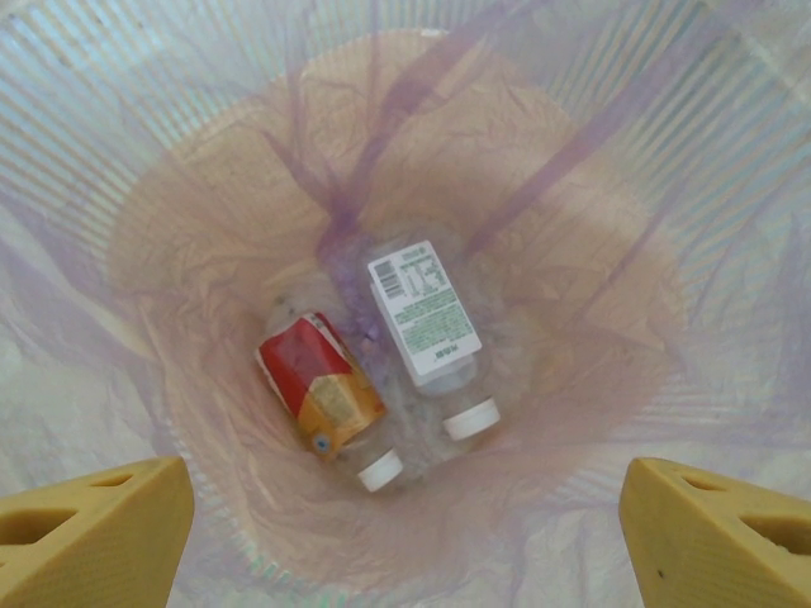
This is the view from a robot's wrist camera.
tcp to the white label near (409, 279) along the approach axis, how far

Around 11.0 in

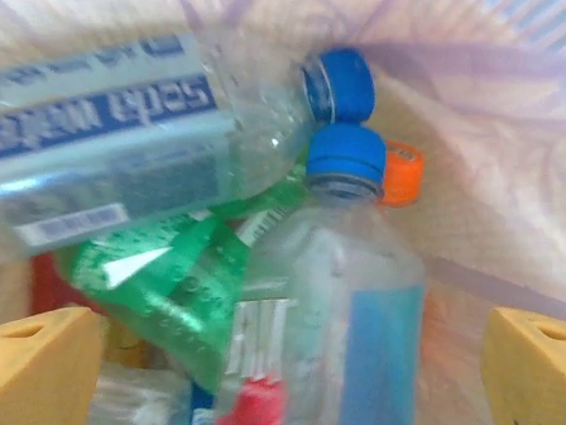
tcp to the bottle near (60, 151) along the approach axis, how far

Around 2.7 in

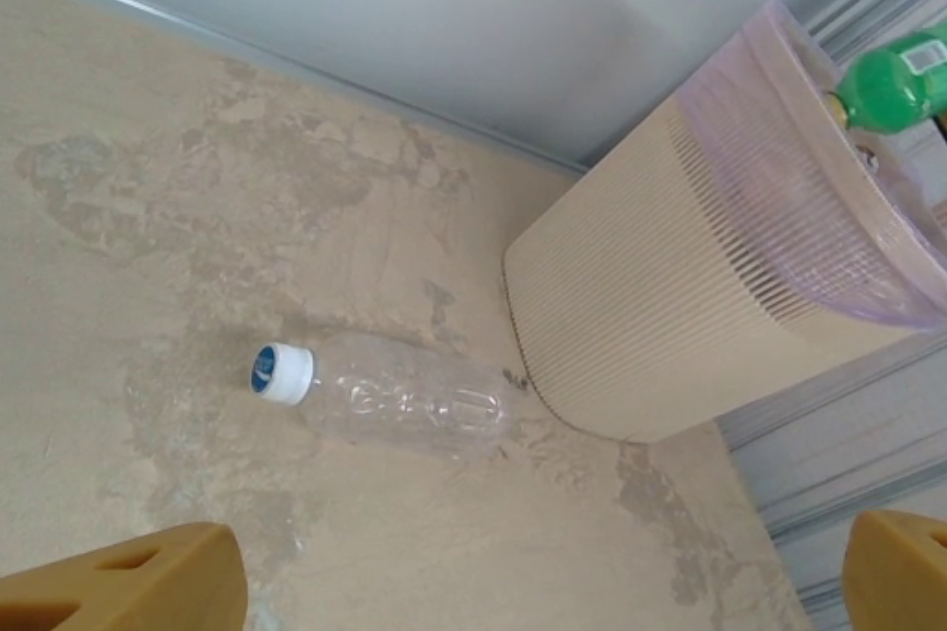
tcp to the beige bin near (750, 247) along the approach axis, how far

Around 14.0 in

